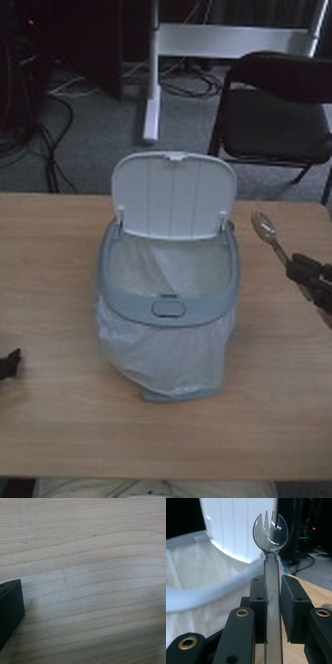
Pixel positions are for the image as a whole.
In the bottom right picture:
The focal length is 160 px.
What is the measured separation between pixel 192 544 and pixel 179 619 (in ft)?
0.593

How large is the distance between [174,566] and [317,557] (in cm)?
204.5

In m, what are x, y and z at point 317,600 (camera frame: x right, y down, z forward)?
(0.220, 0.063, 0.490)

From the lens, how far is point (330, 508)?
1.734 metres

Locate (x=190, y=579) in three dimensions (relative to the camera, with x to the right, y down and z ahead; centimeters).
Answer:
(-12.2, -0.3, 33.2)

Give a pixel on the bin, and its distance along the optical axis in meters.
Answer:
(173, 593), 0.160 meters

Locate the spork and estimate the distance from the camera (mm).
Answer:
[269, 529], 126 mm

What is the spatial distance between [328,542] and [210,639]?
6.757ft

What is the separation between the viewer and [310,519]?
6.559 feet

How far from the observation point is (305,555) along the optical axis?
205.4 cm

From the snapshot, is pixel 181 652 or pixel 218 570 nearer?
pixel 181 652

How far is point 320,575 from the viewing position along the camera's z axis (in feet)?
5.555

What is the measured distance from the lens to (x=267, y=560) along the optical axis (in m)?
0.113

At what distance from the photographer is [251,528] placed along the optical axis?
0.728 feet

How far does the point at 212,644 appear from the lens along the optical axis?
0.066 meters

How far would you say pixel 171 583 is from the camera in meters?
0.301

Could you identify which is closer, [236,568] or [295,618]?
[295,618]

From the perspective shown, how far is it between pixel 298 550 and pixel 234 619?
2.014 meters

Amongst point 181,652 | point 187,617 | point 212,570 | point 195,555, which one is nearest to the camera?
point 181,652
